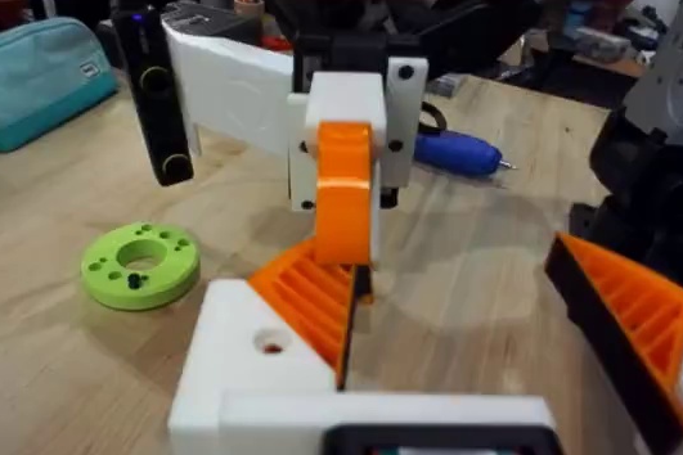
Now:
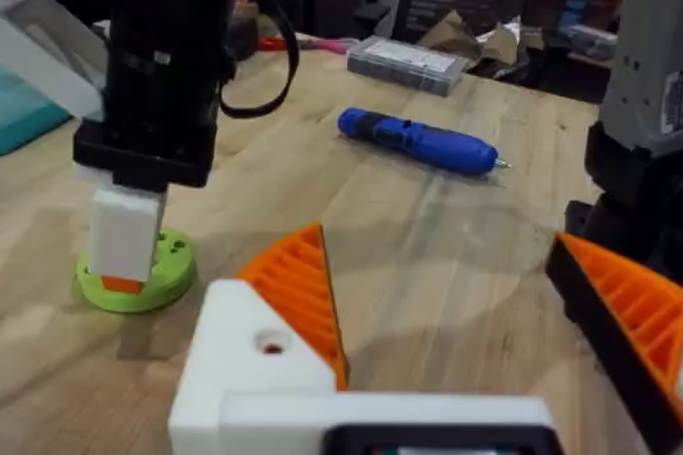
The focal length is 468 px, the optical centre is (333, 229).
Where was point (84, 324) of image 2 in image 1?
[88, 320]
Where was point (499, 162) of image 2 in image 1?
[503, 164]
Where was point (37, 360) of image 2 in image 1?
[42, 356]
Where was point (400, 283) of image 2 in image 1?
[403, 283]
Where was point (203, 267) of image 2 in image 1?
[206, 267]
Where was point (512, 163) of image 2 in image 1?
[516, 165]
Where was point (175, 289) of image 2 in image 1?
[178, 288]
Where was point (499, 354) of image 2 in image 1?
[501, 355]
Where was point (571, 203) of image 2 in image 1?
[576, 206]
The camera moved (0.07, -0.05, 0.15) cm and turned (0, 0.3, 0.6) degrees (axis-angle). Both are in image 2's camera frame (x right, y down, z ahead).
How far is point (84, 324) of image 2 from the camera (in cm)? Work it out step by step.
Match in image 1: (88, 320)
Lens distortion: small
Without the rotation = (88, 320) rotated by (0, -0.3, -0.6) degrees = (86, 323)
Disparity in x = 86 − 84 = 2 px, too small to triangulate
Depth by eye ≈ 34.3 cm
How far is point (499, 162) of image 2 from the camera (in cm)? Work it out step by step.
Match in image 1: (503, 164)
Lens distortion: small
Without the rotation = (503, 164) rotated by (0, -0.3, -0.6) degrees = (500, 162)
Disparity in x = 500 − 499 = 1 px, too small to triangulate
Depth by eye ≈ 60.8 cm
